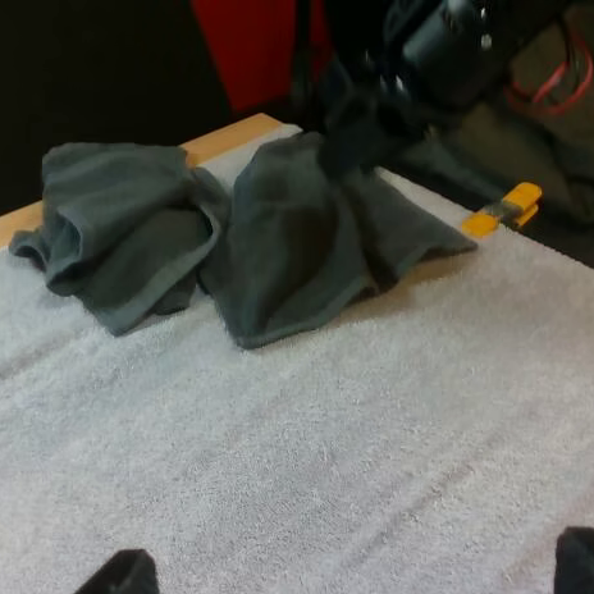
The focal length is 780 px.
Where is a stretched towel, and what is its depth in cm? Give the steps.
Position in the image: (135, 218)
Endpoints: (43, 195), (199, 264)
Size in pixels = √((199 − 43)² + (264 − 195)²) = 171 px
Physical size ≈ 13.0 cm
Distance = focal length × physical size ÷ size in pixels = 780 × 13.0 ÷ 171 = 59.3 cm
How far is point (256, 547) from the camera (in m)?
0.418
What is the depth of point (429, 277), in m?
0.607
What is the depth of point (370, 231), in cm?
61.9
